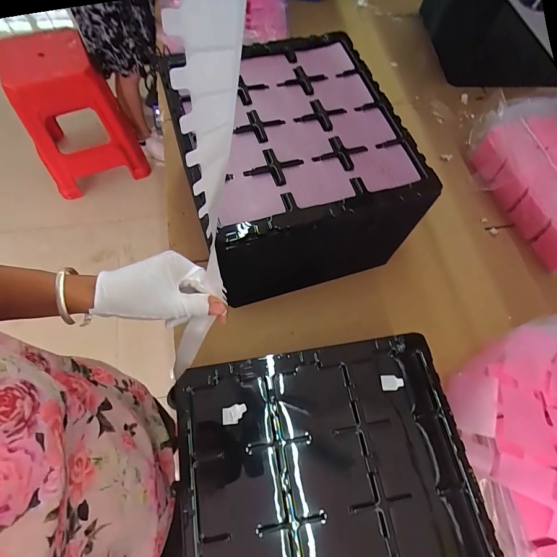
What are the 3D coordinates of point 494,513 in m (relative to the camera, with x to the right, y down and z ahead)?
(0.323, 0.353, 0.518)

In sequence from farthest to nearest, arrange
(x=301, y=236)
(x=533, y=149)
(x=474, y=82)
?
(x=474, y=82)
(x=533, y=149)
(x=301, y=236)

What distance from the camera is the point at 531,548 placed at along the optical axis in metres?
0.487

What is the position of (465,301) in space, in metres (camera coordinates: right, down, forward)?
(0.443, 0.055, 0.820)

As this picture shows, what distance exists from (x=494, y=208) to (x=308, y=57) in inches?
21.53

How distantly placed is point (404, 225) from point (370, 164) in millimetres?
120

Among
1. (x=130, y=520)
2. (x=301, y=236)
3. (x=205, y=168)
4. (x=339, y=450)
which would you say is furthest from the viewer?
(x=339, y=450)

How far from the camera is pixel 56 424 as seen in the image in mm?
239

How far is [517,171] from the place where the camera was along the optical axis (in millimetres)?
770

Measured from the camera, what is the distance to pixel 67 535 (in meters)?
0.288

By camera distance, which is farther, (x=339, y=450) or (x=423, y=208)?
(x=339, y=450)

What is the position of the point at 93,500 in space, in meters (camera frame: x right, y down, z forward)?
(-0.171, 0.206, 0.320)

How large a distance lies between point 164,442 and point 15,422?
12.51 inches

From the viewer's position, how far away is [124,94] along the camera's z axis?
1651mm

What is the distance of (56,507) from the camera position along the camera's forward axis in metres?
0.216

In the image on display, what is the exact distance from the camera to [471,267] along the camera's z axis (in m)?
0.807

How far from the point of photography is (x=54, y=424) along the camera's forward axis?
9.31 inches

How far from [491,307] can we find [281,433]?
2.093 feet

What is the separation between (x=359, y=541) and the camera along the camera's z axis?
2.085ft

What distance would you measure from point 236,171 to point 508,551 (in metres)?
0.674

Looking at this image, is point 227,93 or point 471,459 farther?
point 471,459

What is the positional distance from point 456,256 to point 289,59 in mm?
555
